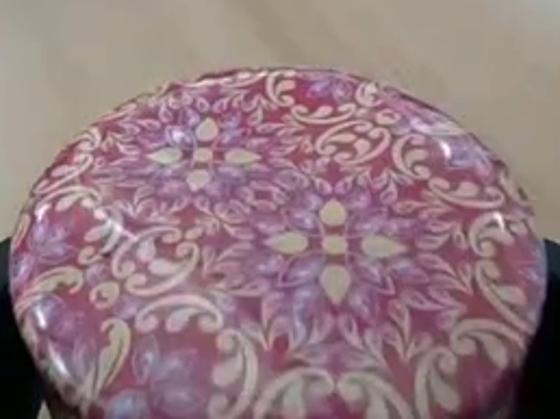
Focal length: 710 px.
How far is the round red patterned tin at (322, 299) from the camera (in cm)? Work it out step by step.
Actual size ≈ 6.4 cm
Endpoints: (11, 299), (543, 299)
Size in pixels = 543 - 11 = 532 px
Distance = focal length * actual size / size in pixels = 710 * 6.4 / 532 = 8.5 cm
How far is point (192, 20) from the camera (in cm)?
48.4
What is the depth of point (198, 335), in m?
0.081
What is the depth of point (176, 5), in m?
0.500
